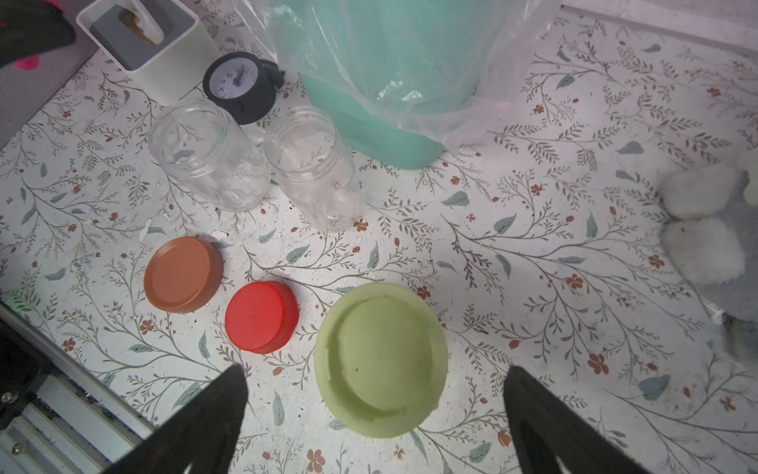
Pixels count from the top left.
- the red lid at (261, 310), width
Round it. Tell me briefly.
- Something like 3 inches.
- When you look at this photo, can you tell me which of the two, the red lid at (261, 310) or the tissue box, is positioned farther away from the camera that took it? Answer in a sentence.
- The tissue box is the farther one.
- What's the straight distance from the red lid at (261, 310) over to the tissue box at (167, 74)? Round it. Tell me briefly.
- roughly 14 inches
